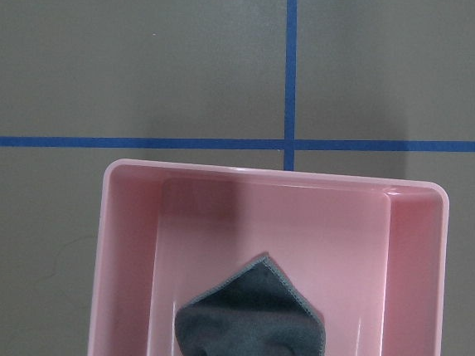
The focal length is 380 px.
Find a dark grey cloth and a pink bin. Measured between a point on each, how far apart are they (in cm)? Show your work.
Dark grey cloth: pixel (249, 321), depth ≈ 34.2 cm
Pink bin: pixel (413, 256), depth ≈ 31.4 cm
Gap across the image ≈ 15.1 cm
Depth gap = 34.2 − 31.4 = 2.8 cm
Straight-line distance = √(gap across the image² + depth gap²) = √(15.1² + 2.8²) = 15.4 cm
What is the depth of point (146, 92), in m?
0.384
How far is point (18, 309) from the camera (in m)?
0.381
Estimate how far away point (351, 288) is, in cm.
36.7
